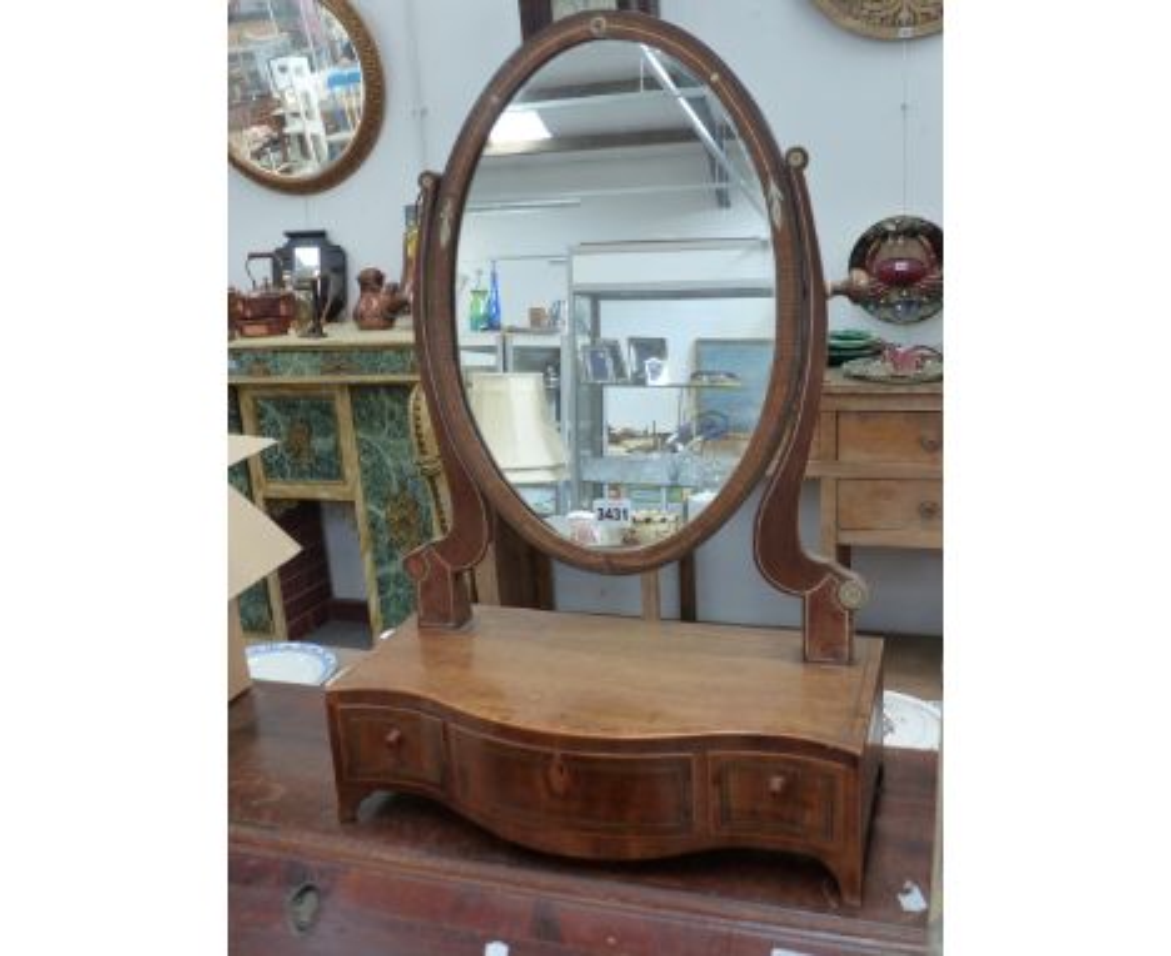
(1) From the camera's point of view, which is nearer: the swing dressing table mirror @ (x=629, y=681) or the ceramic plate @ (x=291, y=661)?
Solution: swing dressing table mirror
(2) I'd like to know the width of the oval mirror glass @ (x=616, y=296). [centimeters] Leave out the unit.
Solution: 25
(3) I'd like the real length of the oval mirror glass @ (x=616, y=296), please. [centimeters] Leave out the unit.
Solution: 41
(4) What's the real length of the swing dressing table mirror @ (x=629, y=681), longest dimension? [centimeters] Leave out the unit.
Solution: 63
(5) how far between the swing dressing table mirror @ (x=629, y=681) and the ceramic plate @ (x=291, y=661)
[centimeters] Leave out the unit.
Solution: 52
